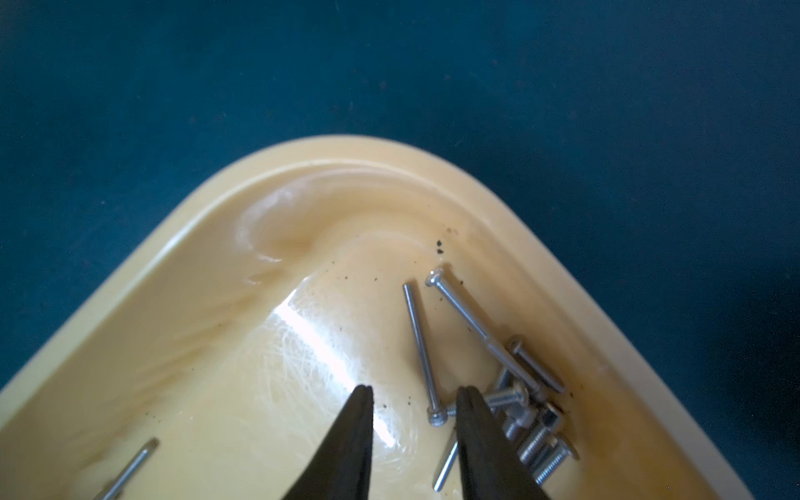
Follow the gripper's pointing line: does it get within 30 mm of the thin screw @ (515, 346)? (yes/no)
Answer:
No.
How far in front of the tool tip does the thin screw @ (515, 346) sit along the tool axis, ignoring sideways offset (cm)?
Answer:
About 2.7 cm.
